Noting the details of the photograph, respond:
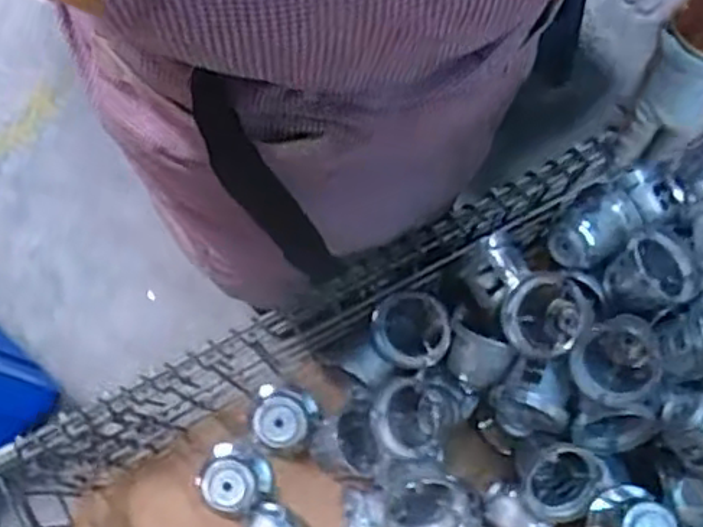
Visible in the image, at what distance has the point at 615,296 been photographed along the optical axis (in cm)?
92.0

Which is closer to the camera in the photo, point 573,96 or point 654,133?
point 654,133

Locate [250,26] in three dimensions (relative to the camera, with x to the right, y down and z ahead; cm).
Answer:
(-4.4, -10.3, 37.8)

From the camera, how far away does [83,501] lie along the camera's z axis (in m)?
1.007

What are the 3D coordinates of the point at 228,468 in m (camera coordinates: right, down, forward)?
(-0.146, 0.244, 0.989)

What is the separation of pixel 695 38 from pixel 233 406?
0.692 metres

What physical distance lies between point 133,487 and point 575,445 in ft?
1.761

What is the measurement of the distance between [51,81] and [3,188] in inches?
7.55

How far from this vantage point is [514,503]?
0.964 meters

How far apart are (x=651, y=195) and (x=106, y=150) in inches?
33.64

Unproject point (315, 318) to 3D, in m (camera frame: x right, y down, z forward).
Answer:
(-0.039, 0.060, 0.916)

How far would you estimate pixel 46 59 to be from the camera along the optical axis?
142.2 cm

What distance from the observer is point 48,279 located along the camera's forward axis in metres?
1.335

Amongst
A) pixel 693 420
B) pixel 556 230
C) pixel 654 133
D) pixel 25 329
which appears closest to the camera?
pixel 654 133

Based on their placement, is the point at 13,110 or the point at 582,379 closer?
the point at 582,379

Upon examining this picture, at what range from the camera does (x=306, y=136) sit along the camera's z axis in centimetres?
50.8

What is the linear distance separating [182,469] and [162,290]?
37.3 centimetres

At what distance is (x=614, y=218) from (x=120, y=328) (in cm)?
76.6

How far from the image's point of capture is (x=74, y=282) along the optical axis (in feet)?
4.384

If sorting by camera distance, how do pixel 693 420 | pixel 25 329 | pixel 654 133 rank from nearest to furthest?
1. pixel 654 133
2. pixel 693 420
3. pixel 25 329

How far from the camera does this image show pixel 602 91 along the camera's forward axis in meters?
1.317

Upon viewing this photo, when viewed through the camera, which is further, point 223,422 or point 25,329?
point 25,329

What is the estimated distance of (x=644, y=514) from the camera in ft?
2.878
